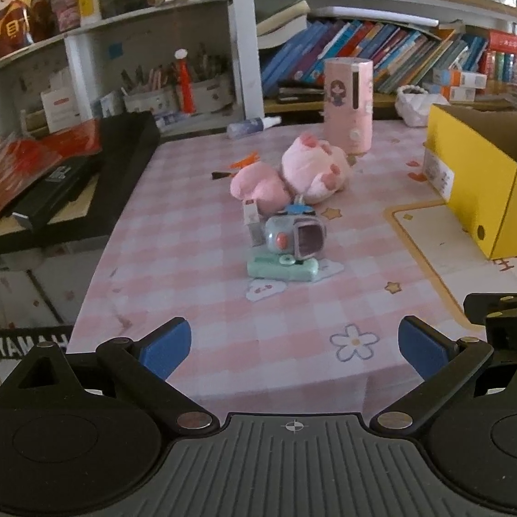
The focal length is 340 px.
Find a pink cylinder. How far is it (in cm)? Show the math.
Pixel: (348, 105)
Edges: (323, 106), (373, 106)
Apparent span = 373 - 323 = 50 px
Physical span: about 8.4 cm
Depth = focal length * physical span / apparent span = 340 * 8.4 / 50 = 57.1 cm
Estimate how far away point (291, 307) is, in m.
0.310
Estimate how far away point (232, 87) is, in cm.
82.3
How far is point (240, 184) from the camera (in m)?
0.417
